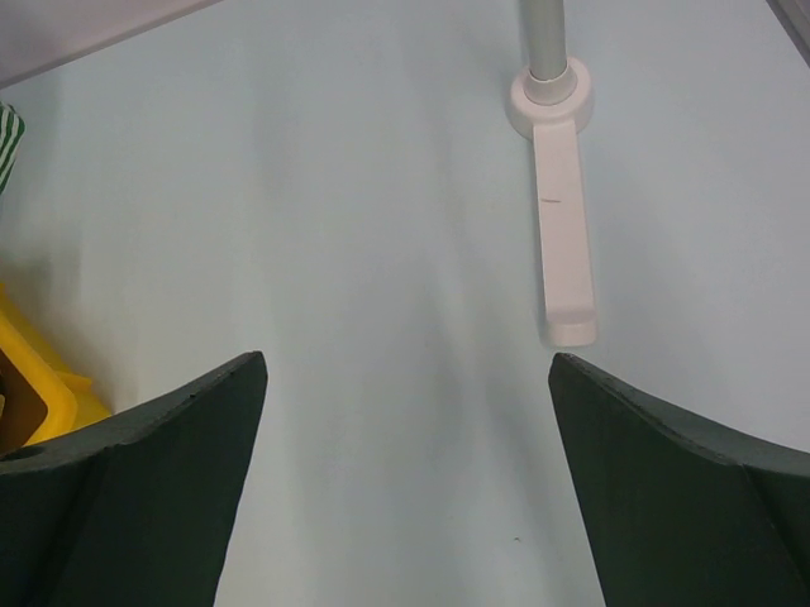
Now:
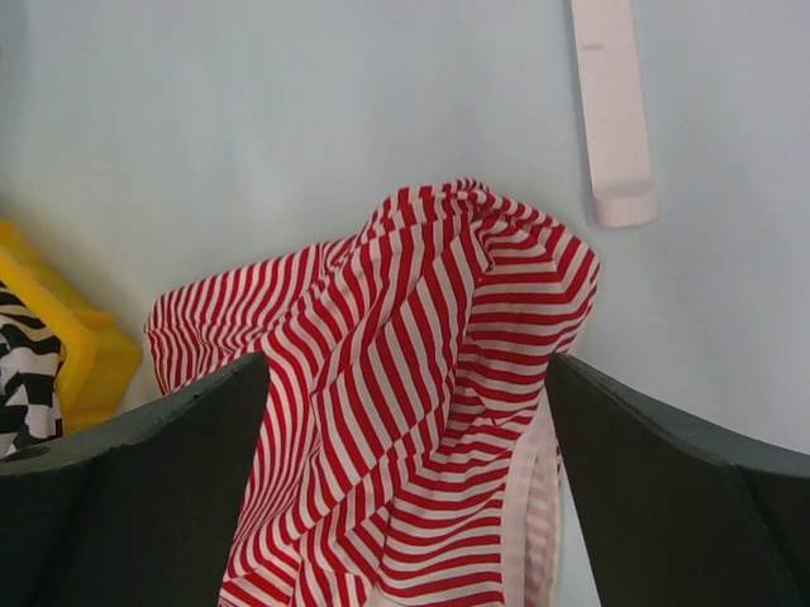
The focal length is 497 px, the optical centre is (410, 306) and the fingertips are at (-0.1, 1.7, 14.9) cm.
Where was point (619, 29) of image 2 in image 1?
[572, 192]
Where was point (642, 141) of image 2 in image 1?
[587, 279]
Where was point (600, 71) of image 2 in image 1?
[557, 220]
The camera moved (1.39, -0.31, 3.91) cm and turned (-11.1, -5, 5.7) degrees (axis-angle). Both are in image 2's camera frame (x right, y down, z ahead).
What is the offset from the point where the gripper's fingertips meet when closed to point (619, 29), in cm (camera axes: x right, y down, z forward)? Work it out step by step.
In image 1: (572, 192)
Lens distortion: small, but the shift is too small to rely on once the turn is undone
Depth by eye ≈ 25.4 cm
Right of the camera ≈ 10.8 cm
Down from the camera ≈ -14.4 cm
From the fingertips = (right, down, depth) − fingertips = (10.8, -14.4, 25.4) − (-0.1, 1.7, 14.9) = (10.9, -16.1, 10.5) cm
Between the fingers? no
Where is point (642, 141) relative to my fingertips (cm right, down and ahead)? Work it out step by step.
In image 1: (587, 279)
Lens distortion: small, but the shift is too small to rely on once the turn is undone
Depth by eye ≈ 24.3 cm
Right of the camera ≈ 11.5 cm
Down from the camera ≈ -8.2 cm
From the fingertips = (right, down, depth) − fingertips = (11.5, -8.2, 24.3) − (-0.1, 1.7, 14.9) = (11.6, -9.9, 9.4) cm
Between the fingers? no
